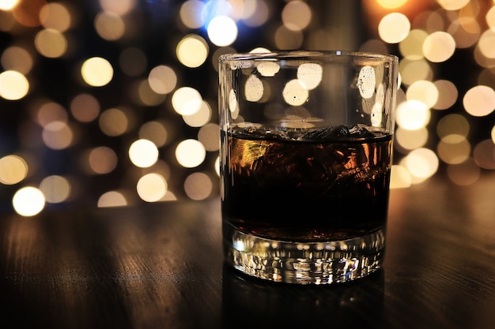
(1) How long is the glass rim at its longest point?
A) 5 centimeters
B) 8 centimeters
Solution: B) 8 centimeters
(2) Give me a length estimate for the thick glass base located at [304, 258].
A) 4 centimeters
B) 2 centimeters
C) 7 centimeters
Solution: C) 7 centimeters
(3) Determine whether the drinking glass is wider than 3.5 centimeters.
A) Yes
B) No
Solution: A) Yes
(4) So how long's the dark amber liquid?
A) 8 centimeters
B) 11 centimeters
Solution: A) 8 centimeters
